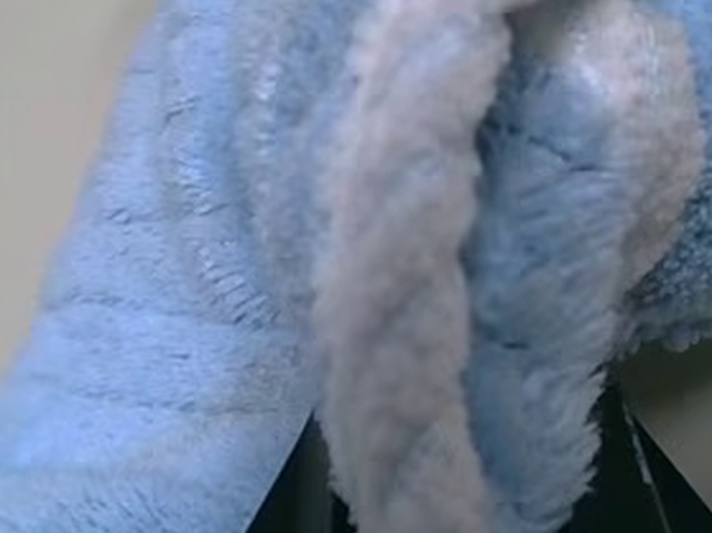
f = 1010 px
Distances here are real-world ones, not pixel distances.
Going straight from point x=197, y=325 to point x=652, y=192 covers 5.8 cm.
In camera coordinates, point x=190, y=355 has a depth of 10.8 cm.
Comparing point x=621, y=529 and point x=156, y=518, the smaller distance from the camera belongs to point x=621, y=529.
